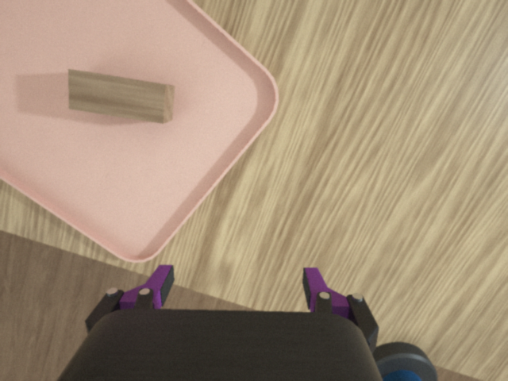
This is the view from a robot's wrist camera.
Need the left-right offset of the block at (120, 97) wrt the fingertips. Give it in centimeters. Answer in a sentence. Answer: The off-center distance of the block at (120, 97) from the gripper centerline is 10 centimeters left.
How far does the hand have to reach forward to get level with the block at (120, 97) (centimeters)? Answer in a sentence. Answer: The remaining forward travel before the fingers are even with the block at (120, 97) is 11 centimeters.
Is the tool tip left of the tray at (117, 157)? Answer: No
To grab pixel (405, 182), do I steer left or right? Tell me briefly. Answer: Pixel (405, 182) is positioned to the gripper's right.
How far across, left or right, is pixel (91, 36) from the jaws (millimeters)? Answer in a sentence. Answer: The lateral offset of pixel (91, 36) from the gripper fingertips is 131 millimeters left.
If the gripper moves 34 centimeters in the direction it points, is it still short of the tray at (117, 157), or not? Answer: No
